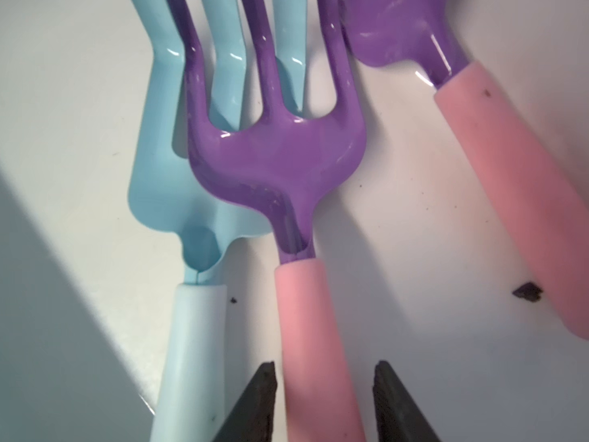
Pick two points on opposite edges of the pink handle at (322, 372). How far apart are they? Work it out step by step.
Actual span ≈ 2.1 cm
Edges: (283, 377), (348, 370)
Span in pixels = √((348 − 283)² + (377 − 370)²) = 65 px
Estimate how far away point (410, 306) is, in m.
0.11
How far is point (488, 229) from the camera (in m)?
0.12
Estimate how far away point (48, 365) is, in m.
0.11
